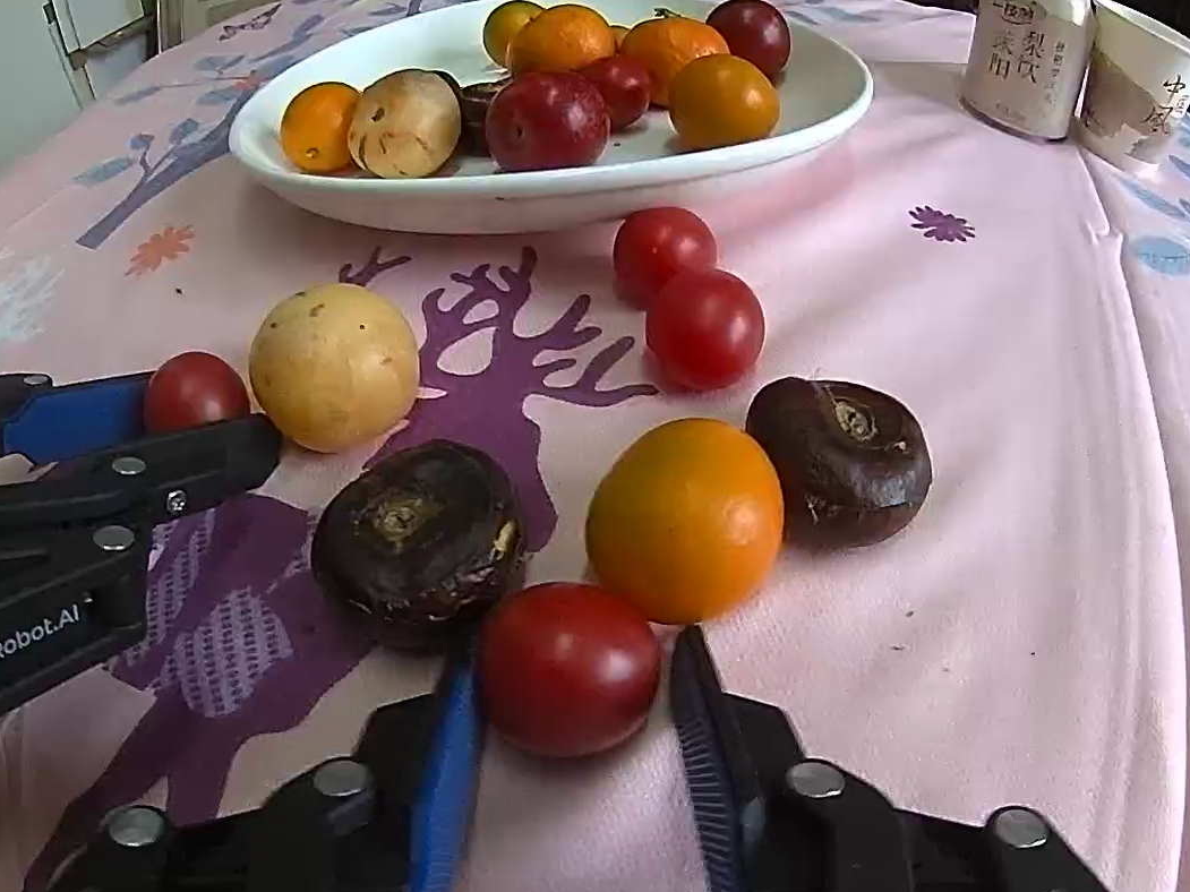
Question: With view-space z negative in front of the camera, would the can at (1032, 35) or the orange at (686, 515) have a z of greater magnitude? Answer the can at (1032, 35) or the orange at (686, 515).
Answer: The can.

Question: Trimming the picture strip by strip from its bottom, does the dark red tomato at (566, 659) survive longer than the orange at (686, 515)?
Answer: No.

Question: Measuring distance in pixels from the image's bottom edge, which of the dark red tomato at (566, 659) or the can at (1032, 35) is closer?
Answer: The dark red tomato.

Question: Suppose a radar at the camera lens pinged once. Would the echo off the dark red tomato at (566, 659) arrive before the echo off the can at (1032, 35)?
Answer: Yes.

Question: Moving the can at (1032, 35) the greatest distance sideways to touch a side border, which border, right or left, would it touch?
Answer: Left.

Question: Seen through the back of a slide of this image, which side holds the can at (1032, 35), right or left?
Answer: Left.

